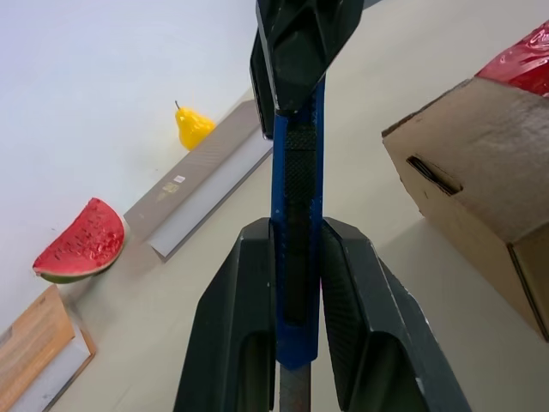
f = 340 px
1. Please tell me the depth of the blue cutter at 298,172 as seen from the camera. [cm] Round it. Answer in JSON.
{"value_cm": 9}
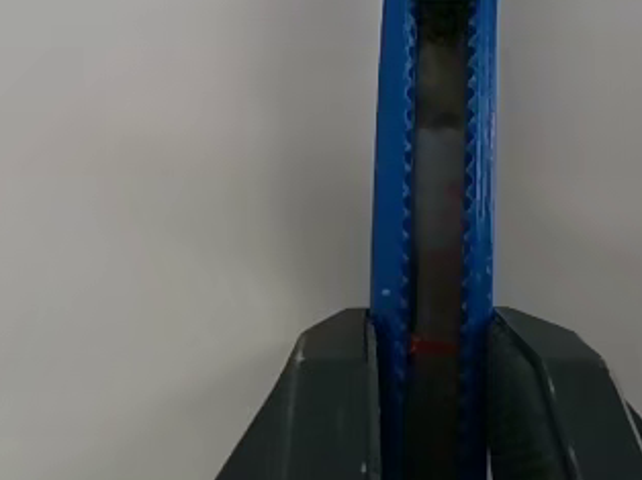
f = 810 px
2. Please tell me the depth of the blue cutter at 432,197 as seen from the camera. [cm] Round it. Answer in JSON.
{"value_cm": 9}
